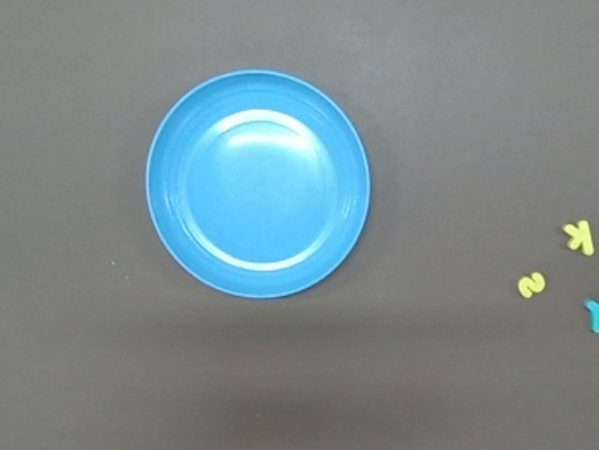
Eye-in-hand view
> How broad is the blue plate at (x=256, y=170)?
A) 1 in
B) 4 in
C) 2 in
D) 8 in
D)
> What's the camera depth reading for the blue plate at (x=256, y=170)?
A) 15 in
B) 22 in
B)
